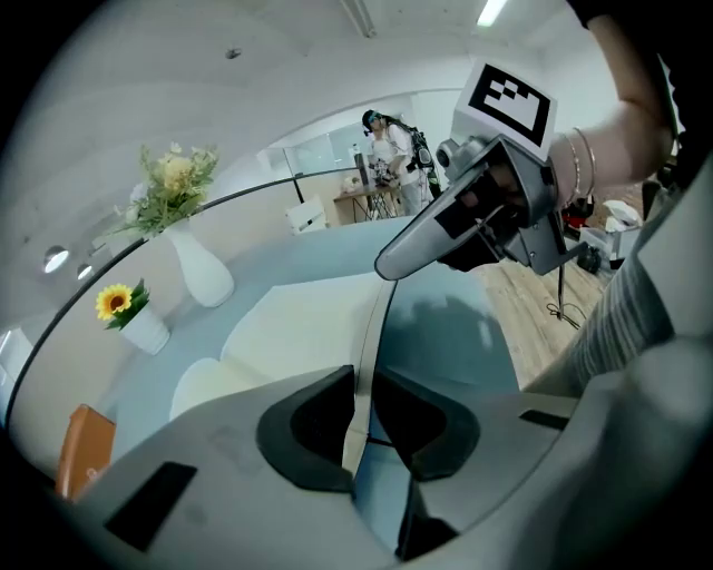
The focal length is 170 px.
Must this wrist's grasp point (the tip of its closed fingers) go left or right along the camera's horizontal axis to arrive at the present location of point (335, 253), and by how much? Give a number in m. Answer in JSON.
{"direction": "left", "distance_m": 0.064}

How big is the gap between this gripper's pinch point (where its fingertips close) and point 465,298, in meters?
0.150

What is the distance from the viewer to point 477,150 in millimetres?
78

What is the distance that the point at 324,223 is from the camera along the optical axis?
1038 mm

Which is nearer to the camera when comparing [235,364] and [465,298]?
[235,364]

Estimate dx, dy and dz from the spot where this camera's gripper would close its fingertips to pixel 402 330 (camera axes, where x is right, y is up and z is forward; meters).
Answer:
(0.038, 0.004, 0.066)

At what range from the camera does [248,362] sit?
0.492ft

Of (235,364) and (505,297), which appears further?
(505,297)

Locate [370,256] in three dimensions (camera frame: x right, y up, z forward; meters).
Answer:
(0.020, 0.056, 0.331)

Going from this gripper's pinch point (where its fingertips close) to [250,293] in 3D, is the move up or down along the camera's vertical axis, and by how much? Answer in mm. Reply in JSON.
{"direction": "up", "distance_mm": 35}

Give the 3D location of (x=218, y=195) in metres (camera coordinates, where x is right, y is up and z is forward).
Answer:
(-3.352, 2.129, 3.029)

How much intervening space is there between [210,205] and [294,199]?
1.895 feet

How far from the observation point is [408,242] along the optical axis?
115mm

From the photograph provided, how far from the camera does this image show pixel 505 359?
0.118 m

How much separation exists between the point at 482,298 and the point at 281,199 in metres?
1.092

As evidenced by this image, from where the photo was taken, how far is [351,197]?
5.127ft

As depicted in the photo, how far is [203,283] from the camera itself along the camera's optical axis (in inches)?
11.08

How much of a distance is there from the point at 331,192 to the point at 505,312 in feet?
5.884

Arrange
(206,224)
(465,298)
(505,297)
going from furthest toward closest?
(505,297), (206,224), (465,298)

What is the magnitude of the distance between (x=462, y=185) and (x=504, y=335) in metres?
0.149

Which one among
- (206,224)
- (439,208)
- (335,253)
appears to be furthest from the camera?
(206,224)

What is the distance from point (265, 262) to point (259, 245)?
0.900ft

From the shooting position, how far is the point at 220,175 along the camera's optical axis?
2.825m

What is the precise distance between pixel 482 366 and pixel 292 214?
2.935 feet

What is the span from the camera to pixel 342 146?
3288 millimetres

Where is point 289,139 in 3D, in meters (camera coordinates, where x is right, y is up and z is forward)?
(-1.769, 3.625, 3.246)

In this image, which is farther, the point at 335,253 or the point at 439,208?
the point at 335,253
